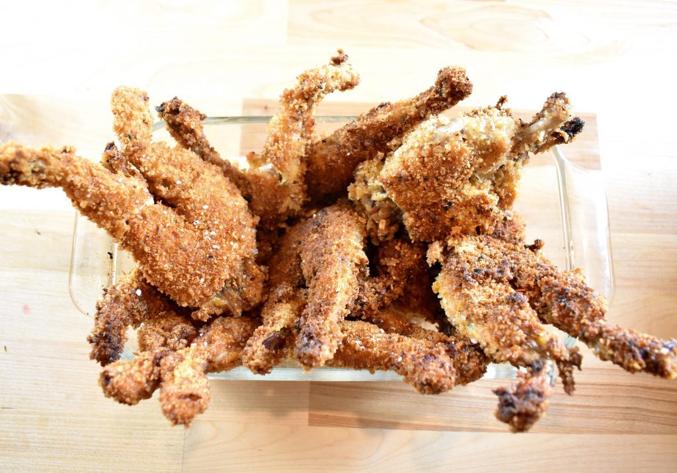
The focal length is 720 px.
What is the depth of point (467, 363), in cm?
28.7
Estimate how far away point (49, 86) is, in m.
0.398
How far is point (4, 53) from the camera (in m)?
0.403
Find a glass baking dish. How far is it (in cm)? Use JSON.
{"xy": [539, 205], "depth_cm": 37.7}
